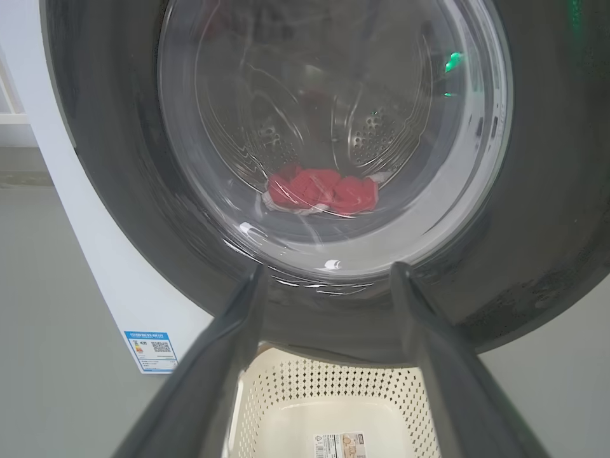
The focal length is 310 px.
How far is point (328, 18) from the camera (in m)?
0.313
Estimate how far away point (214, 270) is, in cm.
37.6
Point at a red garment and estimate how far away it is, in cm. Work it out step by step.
Position in the image: (302, 188)
Edges: (268, 183), (377, 197)
Apparent size = √((377 - 268)² + (197 - 183)²) = 110 px
True size ≈ 15.4 cm
Distance = focal length × true size / apparent size = 310 × 15.4 / 110 = 43.4 cm
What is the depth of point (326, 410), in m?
0.552
